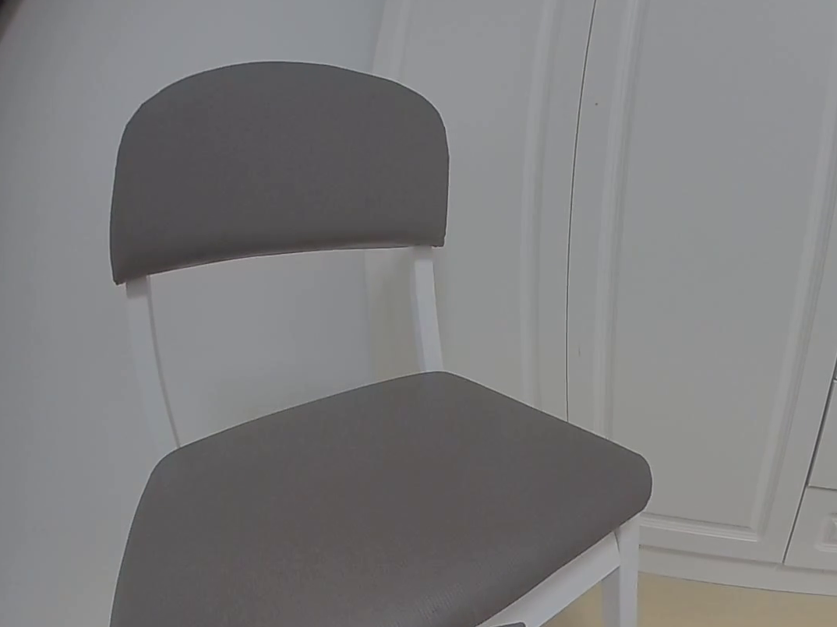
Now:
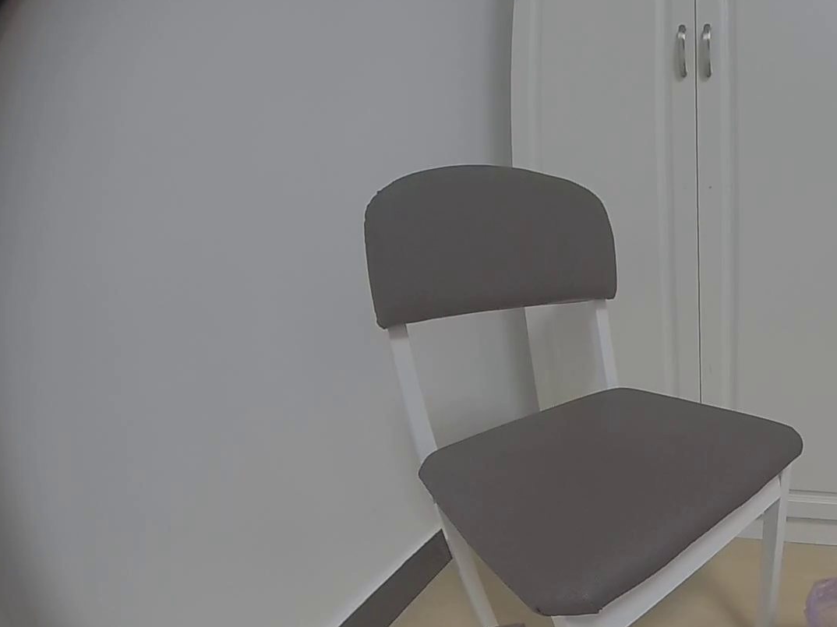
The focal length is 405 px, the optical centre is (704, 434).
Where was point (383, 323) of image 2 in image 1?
[118, 275]
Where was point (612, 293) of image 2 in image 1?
[439, 238]
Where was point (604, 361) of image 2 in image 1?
[423, 332]
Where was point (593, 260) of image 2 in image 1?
[417, 192]
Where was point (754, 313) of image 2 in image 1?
[641, 279]
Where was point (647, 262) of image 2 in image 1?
[506, 203]
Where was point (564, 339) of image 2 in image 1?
[406, 301]
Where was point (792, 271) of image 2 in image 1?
[697, 225]
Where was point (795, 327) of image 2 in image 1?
[696, 303]
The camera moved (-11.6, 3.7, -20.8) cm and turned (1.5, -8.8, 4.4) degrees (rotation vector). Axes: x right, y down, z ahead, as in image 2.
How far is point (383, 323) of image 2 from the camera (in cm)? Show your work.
Match in image 1: (118, 275)
Lens distortion: too large to triangulate
Depth by eye ≈ 40.5 cm
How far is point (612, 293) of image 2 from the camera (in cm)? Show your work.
Match in image 1: (439, 238)
Lens distortion: too large to triangulate
Depth by eye ≈ 66.9 cm
